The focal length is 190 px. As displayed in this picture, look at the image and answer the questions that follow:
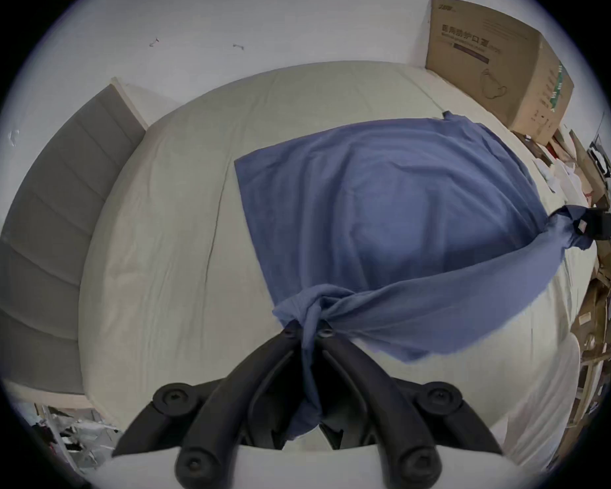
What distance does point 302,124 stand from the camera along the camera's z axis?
320mm

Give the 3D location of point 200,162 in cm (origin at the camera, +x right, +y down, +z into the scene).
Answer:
(-21.6, -16.9, 32.3)

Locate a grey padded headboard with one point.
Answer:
(50,230)

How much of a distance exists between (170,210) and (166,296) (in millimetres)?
158

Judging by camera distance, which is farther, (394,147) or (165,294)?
(394,147)

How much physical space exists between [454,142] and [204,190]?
48.9 centimetres

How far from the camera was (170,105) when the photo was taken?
0.583 meters

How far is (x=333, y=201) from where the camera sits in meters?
0.234

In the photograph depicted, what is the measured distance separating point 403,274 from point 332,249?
0.276ft

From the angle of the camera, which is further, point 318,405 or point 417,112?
point 417,112

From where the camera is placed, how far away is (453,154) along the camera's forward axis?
24.9 centimetres

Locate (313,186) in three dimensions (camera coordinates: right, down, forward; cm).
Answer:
(1.1, -7.9, 24.9)

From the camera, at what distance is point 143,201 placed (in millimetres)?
314

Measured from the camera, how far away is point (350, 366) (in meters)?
0.064

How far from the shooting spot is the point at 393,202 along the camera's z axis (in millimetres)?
221

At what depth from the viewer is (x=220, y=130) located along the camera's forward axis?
1.204ft

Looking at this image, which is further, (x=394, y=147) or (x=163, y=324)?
(x=394, y=147)

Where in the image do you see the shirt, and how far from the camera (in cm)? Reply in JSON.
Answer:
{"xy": [384, 204], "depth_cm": 22.2}

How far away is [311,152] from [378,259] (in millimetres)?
197
